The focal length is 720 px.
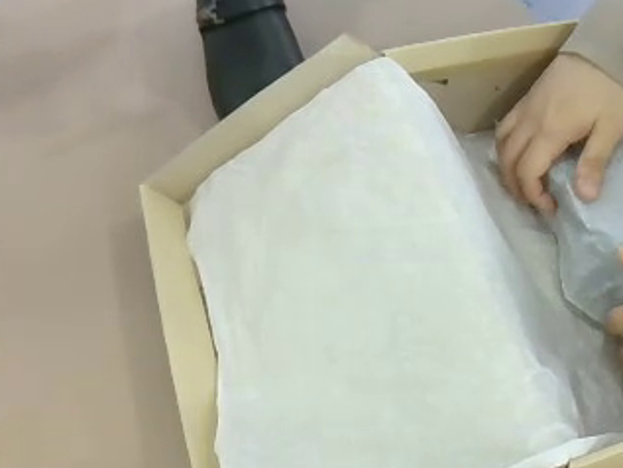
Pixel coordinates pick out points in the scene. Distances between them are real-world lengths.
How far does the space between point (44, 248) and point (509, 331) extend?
43.5cm

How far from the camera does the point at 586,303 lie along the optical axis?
0.473m

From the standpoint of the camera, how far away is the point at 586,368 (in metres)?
0.457

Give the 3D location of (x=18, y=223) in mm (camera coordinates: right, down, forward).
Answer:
(-281, -16, 652)

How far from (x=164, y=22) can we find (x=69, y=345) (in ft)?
1.260

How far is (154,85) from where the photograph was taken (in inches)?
27.98

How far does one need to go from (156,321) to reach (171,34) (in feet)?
1.134

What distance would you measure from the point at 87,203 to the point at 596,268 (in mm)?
442

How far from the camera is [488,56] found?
1.704 feet

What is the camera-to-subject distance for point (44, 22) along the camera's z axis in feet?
2.737

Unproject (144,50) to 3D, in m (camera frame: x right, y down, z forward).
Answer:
(-0.180, -0.201, 0.748)

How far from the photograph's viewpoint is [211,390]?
1.654ft

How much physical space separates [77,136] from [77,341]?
0.765 ft

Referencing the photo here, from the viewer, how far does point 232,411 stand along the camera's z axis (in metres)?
0.471

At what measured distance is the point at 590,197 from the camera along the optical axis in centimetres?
47.1

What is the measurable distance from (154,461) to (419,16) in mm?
475

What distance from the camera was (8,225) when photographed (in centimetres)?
65.5

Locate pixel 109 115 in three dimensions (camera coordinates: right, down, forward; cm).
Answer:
(-20.4, -12.3, 70.4)
